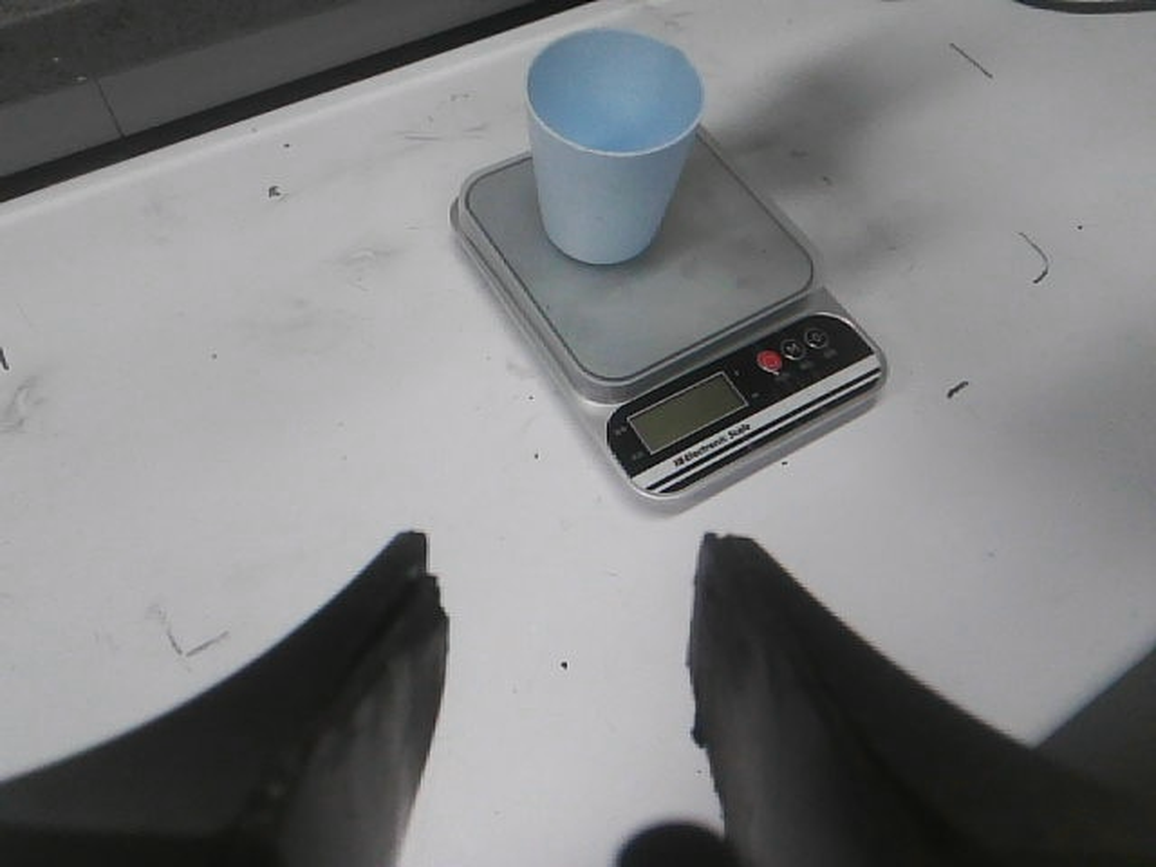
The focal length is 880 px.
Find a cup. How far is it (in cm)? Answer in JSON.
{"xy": [611, 94], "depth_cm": 40.4}
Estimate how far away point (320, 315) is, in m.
0.446
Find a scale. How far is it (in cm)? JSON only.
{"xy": [705, 356], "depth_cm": 41.6}
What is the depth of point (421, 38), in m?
0.556
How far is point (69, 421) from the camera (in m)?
0.407
